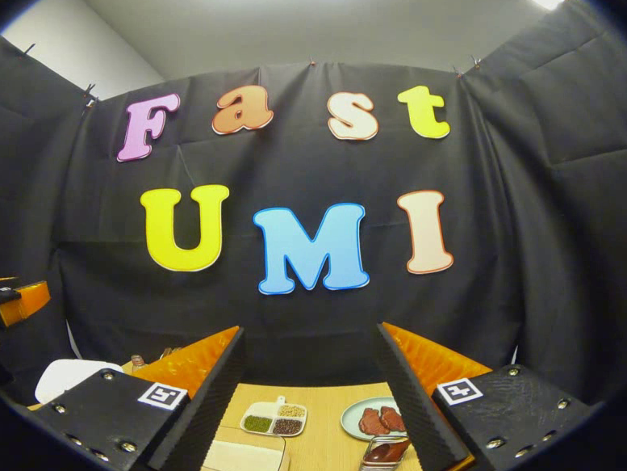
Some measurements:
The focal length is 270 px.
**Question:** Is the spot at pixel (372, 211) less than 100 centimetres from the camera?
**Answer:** yes

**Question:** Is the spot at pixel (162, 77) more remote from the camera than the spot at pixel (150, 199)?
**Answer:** yes

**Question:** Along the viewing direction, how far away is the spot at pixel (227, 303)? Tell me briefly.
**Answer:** Depth: 77.0 centimetres.

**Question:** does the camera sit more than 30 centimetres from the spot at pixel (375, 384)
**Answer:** yes

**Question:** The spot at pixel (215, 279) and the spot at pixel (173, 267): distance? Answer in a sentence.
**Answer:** They're about 14.9 centimetres apart.

